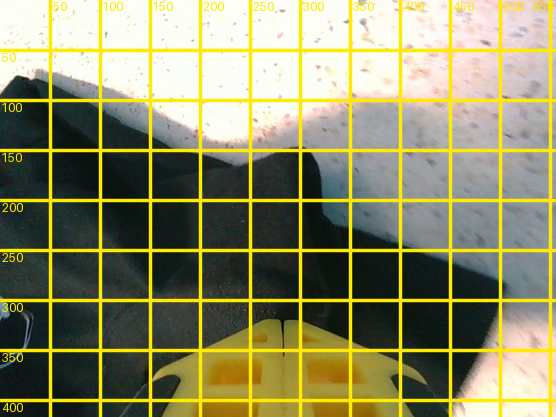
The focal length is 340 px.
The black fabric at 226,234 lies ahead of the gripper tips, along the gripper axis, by 2.0 inches.
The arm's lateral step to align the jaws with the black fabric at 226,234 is 0.9 inches to the left.
